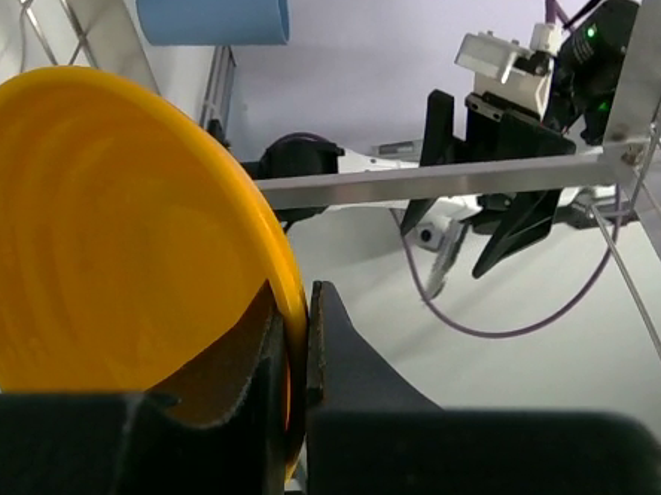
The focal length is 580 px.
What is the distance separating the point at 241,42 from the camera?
21.31 inches

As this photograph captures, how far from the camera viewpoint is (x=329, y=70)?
2.960 ft

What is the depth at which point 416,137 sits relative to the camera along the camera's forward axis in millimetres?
1020

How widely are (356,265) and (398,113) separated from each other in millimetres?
535

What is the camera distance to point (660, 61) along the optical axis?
1.008 feet

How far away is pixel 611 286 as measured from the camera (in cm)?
153.0

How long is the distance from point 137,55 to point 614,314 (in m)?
1.619

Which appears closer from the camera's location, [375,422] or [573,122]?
[375,422]

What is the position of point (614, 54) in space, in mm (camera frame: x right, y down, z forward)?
(209, -143, 421)

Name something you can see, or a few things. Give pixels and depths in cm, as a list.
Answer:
- bowl (106, 231): 18.3 cm

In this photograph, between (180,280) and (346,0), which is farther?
(346,0)

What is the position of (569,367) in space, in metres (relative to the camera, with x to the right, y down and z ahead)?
(0.758, 0.381, 1.865)

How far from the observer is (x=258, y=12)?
1.656ft

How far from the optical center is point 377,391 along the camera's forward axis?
80 millimetres

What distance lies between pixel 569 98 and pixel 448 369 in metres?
1.494

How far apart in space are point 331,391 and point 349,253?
1.320 m

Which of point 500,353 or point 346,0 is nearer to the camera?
point 346,0

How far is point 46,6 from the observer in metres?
0.358
